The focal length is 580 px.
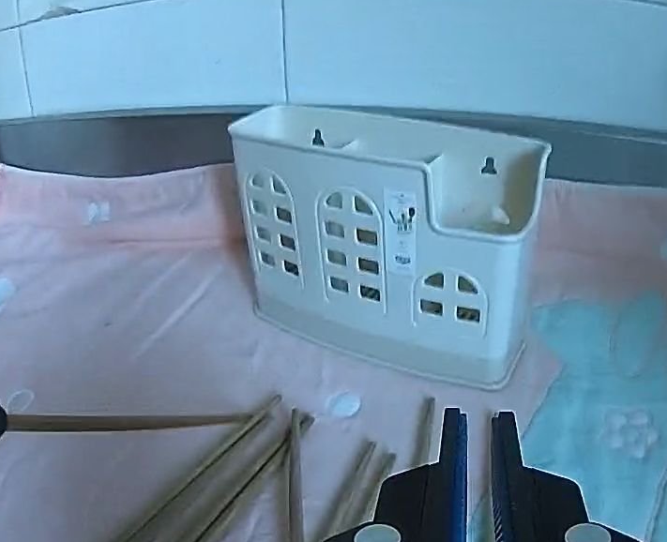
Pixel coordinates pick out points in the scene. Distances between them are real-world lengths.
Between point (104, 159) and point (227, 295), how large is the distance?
0.756 feet

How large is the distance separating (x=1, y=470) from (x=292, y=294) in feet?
0.76

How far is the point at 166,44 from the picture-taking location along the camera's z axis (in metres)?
0.50

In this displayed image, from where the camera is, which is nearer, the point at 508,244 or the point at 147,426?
the point at 508,244

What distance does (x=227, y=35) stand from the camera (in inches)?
18.89

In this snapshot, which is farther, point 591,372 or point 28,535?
point 591,372

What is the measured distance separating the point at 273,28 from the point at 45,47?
0.915ft

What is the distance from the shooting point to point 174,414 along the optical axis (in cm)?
34.6

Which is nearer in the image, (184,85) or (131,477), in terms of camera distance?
(131,477)

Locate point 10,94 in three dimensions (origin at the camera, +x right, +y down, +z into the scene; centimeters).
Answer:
(-39.5, -20.3, 58.7)

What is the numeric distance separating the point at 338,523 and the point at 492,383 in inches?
5.32

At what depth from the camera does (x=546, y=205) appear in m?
0.43

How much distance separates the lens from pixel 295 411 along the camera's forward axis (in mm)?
332

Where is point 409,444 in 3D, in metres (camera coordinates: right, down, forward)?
(0.040, 0.097, 0.312)

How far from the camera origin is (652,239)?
16.39 inches

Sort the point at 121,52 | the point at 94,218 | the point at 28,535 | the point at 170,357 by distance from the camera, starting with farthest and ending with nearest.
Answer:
the point at 94,218 > the point at 121,52 > the point at 170,357 > the point at 28,535

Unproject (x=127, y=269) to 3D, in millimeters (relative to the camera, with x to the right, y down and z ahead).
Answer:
(-187, -2, 497)

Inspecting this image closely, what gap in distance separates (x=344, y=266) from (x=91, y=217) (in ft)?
1.14

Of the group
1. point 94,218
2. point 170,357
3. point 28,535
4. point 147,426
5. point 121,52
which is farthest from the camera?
point 94,218

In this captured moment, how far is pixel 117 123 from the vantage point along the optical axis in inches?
21.14

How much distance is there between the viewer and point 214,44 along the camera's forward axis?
1.605ft

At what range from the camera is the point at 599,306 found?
401 millimetres

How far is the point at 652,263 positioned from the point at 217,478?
369 millimetres
